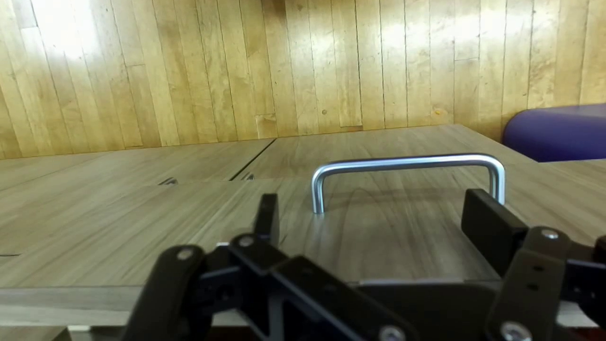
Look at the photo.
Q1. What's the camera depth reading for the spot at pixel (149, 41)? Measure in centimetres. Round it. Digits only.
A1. 93

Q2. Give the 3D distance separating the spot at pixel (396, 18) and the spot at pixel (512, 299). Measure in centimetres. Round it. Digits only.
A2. 88

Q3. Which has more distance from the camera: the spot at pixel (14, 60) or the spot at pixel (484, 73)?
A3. spot at pixel (14, 60)

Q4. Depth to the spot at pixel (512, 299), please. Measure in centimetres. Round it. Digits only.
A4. 8

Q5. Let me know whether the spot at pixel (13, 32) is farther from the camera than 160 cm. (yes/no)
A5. no

